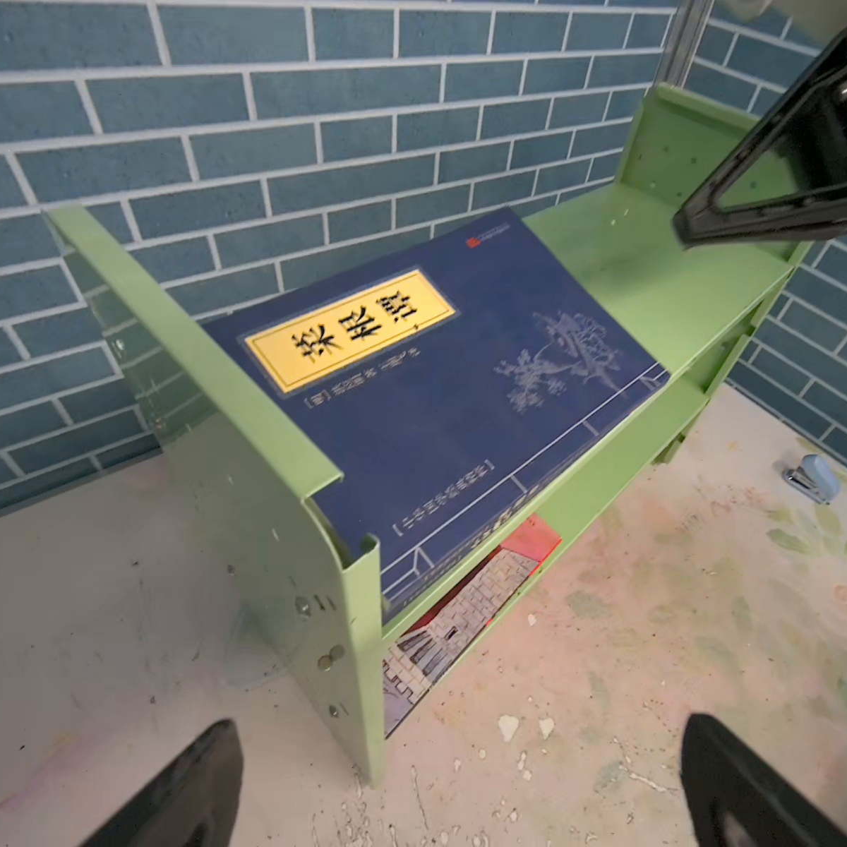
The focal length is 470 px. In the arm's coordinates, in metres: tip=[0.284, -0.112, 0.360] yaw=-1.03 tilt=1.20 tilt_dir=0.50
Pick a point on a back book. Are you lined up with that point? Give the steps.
Back book: pixel (446, 363)
Going straight down, the gripper lands: below the image
Error right in the image: about 0.000 m
Error up in the image: about 0.145 m
Image right, in the arm's axes = (cos(yaw), sin(yaw)) = (cos(-1.03), sin(-1.03)) = (0.515, -0.857)
Image up, in the arm's axes = (-sin(yaw), cos(yaw)) = (0.857, 0.515)
Move = error right * image right + error up * image up = 0.000 * (0.515, -0.857) + 0.145 * (0.857, 0.515) = (0.124, 0.075) m
Target = tip + move = (0.284, -0.112) + (0.124, 0.075) = (0.408, -0.037) m
Distance to move = sqrt(0.124^2 + 0.075^2) = 0.145 m
Lined up (within 0.02 m)? 0.145 >= 0.02, so no
